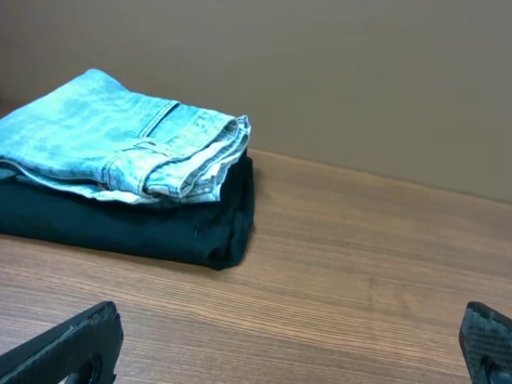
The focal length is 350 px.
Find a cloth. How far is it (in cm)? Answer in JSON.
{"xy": [106, 142], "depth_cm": 36.6}
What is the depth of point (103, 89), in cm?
45.7
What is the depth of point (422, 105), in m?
0.555
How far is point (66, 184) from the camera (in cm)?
34.1
